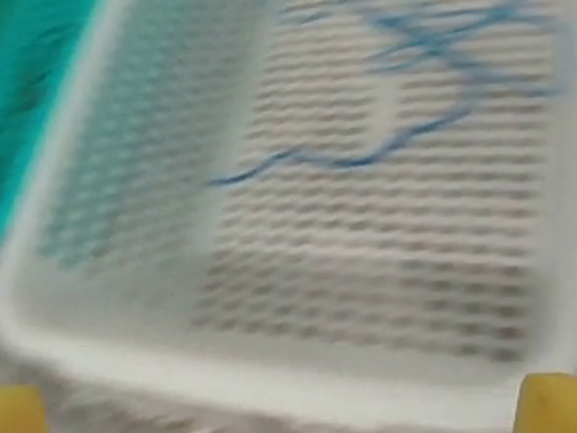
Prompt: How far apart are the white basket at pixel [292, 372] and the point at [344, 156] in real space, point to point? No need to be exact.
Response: approximately 7 inches

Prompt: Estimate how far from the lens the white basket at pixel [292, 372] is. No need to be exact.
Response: approximately 11 inches

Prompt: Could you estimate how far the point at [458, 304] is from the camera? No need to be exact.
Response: approximately 14 inches

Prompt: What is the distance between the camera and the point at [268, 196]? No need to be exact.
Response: approximately 17 inches

